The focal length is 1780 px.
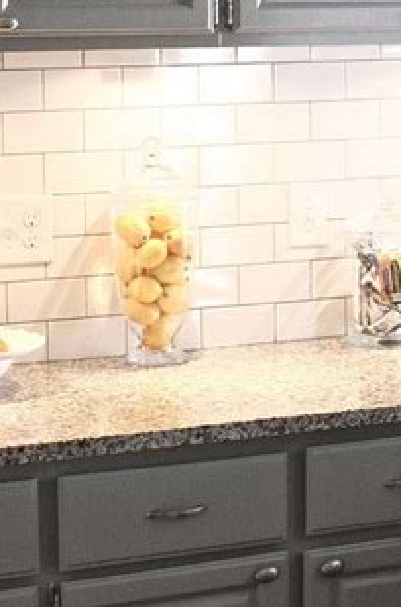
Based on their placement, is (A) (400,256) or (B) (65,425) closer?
(B) (65,425)

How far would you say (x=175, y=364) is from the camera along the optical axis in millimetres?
3407

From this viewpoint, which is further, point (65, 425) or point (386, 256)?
point (386, 256)

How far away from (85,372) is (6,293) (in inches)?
8.7

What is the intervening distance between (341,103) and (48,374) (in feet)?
2.72

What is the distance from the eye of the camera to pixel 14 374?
132 inches

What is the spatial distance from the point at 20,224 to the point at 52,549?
76cm

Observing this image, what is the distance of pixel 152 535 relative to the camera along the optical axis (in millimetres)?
2931

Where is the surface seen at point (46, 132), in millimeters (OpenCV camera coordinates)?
(-295, -327, 3399)

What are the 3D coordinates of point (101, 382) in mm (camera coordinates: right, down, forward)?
(-180, 142, 3264)

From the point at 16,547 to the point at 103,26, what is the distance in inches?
36.2

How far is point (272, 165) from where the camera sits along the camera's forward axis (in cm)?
358

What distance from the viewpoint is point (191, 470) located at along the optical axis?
9.63 feet

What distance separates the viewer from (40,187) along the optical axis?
341 cm

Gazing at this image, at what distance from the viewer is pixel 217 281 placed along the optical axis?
3.57 m

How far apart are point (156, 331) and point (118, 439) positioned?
544 millimetres

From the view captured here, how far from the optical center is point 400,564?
3.11m

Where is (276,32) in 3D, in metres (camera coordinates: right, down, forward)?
(0.14, -0.50, 3.24)

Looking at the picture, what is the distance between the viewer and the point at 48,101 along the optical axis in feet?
11.1

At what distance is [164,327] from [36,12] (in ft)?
2.17
